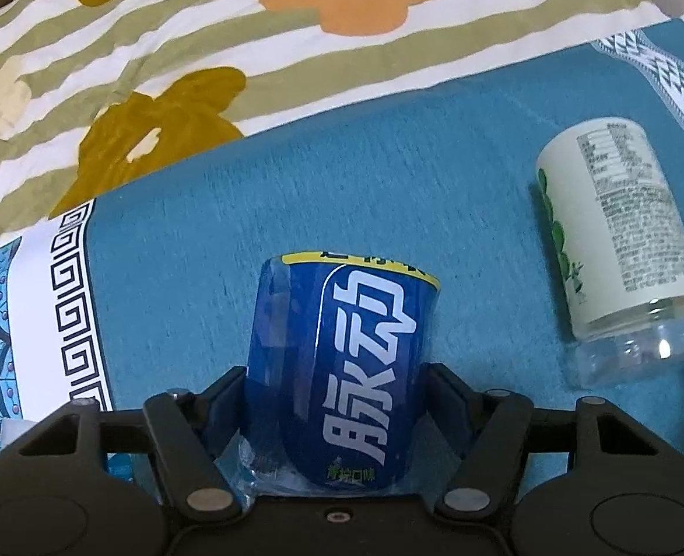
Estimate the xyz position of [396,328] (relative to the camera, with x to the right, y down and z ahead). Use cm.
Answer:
(1.6, 1.5, 12.5)

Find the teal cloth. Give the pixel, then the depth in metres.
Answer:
(348, 198), 0.214 metres

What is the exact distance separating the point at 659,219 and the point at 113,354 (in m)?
0.249

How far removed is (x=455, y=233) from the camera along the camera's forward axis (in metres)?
0.205

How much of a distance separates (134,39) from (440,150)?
22.19 inches

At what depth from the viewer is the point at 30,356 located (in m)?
0.192

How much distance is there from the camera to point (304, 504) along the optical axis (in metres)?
0.062

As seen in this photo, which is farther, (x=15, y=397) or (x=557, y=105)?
(x=557, y=105)

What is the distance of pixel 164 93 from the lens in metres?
0.497

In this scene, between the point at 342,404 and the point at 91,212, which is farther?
the point at 91,212

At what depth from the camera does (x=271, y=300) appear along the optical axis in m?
0.131

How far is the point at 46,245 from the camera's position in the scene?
0.712 ft

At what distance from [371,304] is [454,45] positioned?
0.494 m

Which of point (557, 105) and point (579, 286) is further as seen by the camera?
point (557, 105)

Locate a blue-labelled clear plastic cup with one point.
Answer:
(348, 367)

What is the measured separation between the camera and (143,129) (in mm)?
471

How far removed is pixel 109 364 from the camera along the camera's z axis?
0.624 ft

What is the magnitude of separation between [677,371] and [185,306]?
0.830ft

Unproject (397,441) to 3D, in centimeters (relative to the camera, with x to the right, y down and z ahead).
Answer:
(1.6, 4.8, 12.1)
